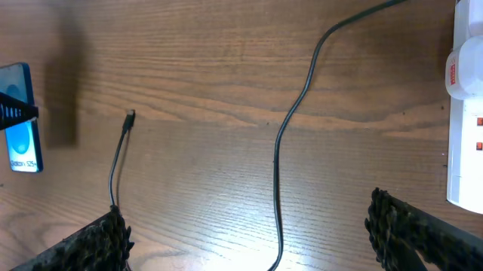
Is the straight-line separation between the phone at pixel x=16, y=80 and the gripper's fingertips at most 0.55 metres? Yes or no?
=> Yes.
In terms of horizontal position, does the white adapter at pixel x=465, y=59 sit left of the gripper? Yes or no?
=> No.
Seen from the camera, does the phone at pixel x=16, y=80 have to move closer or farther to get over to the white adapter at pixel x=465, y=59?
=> closer
